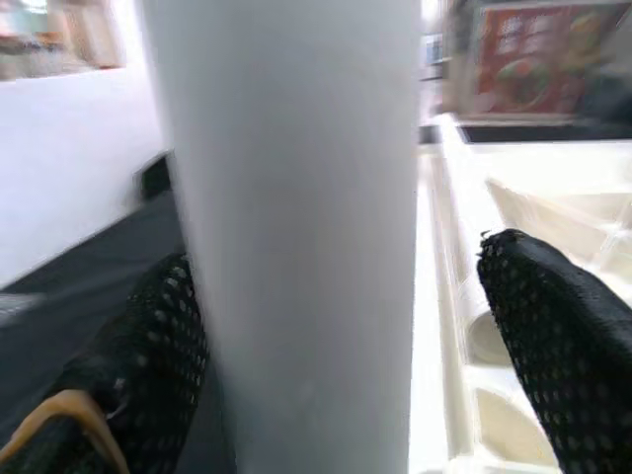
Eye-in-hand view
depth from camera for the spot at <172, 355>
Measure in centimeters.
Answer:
Roughly 6.8 centimeters.
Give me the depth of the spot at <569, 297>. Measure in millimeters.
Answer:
Roughly 66 millimeters.
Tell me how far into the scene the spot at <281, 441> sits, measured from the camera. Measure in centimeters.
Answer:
Roughly 7.0 centimeters.
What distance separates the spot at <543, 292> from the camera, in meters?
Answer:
Roughly 0.070 meters.
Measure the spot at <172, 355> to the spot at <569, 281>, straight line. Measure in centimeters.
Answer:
Roughly 6.9 centimeters.
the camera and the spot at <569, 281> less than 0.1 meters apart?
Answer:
Yes.
